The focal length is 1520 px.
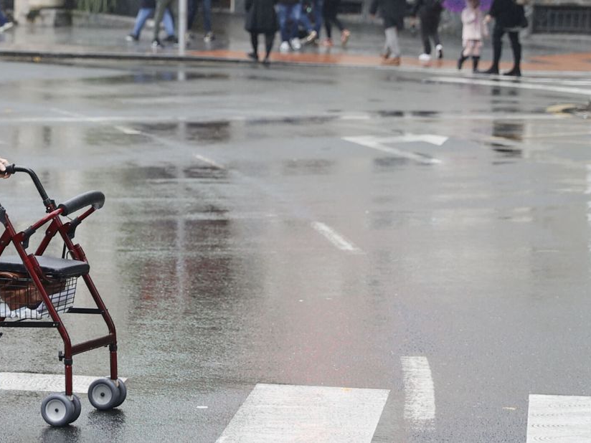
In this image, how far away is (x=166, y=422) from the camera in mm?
6207

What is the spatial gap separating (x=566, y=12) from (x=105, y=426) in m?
30.6

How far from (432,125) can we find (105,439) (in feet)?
42.5

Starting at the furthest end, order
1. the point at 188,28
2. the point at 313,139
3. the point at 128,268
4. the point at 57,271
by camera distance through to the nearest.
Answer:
the point at 188,28 > the point at 313,139 > the point at 128,268 > the point at 57,271

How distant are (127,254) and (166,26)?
79.5 feet

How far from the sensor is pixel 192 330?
7911 mm

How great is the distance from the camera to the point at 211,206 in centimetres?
1220

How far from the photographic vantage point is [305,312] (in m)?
8.38

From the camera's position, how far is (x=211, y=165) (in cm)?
1475

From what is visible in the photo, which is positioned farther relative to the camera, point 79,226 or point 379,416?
point 79,226

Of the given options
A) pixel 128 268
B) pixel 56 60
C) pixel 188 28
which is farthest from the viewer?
pixel 188 28

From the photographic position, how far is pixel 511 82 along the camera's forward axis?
26.1 meters

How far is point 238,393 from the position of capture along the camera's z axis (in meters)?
6.64

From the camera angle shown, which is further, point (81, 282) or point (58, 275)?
point (81, 282)

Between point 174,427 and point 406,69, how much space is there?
22.6 metres

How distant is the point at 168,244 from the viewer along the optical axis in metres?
10.5

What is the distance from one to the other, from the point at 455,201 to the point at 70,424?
686 cm

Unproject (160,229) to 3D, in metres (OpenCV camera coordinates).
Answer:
(-0.99, 0.06, 11.09)

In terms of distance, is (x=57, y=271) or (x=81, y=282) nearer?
(x=57, y=271)

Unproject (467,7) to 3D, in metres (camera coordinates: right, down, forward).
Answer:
(3.12, -3.90, 27.76)

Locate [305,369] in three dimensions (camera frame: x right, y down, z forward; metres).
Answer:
(0.05, 0.69, 7.09)

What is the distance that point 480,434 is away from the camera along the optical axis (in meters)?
6.05

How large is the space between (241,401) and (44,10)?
3633cm
